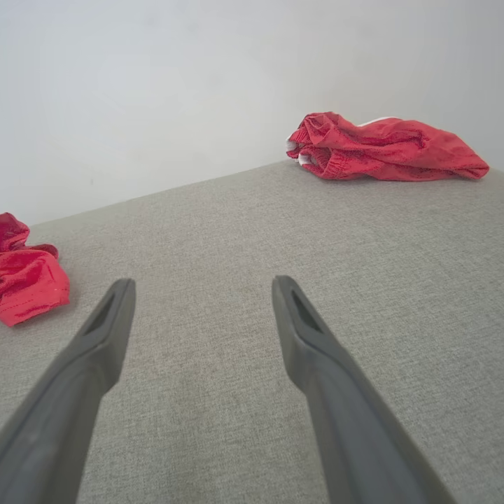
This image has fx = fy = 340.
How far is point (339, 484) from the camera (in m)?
0.06
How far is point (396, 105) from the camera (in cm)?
59.4
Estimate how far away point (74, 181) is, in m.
0.60
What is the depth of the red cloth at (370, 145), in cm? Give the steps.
Real size ≈ 18.8 cm
Edges: (288, 144), (470, 148)
Apparent size = √((470 − 288)² + (148 − 144)²) = 182 px
Depth = focal length × real size / apparent size = 340 × 18.8 / 182 = 35.1 cm
